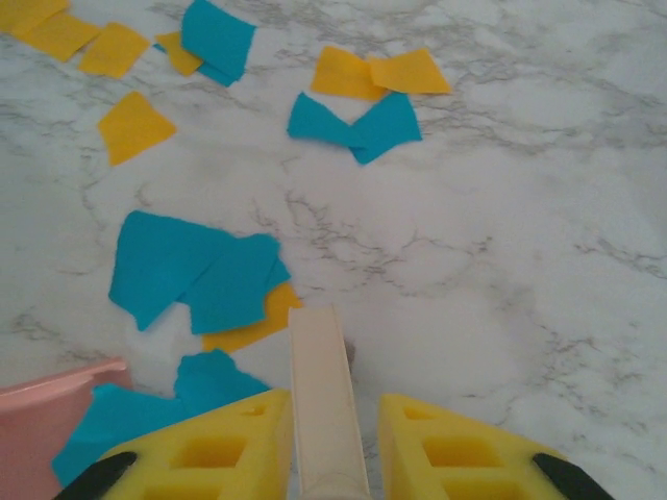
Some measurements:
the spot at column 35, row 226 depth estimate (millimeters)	263
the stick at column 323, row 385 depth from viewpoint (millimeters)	92
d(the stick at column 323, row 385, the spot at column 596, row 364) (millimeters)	247
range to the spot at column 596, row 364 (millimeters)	263
